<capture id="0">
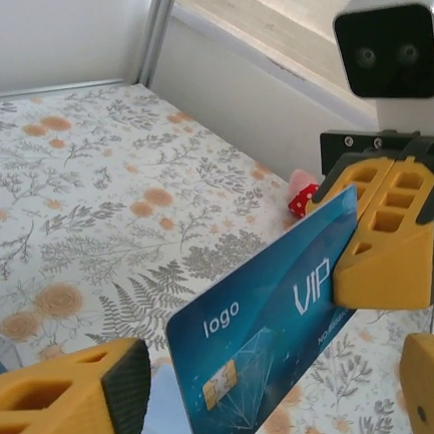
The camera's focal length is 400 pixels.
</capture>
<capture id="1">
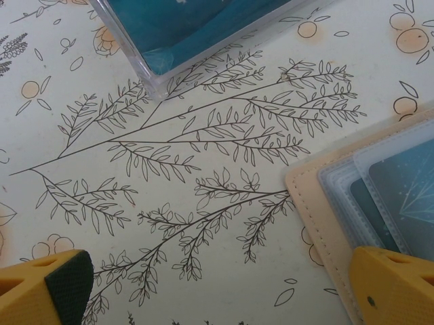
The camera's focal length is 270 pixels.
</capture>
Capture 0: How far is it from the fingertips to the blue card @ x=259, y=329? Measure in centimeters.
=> I estimate 1.3 centimetres.
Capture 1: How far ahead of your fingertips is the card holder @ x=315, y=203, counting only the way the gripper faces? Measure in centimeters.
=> 1.8 centimetres forward.
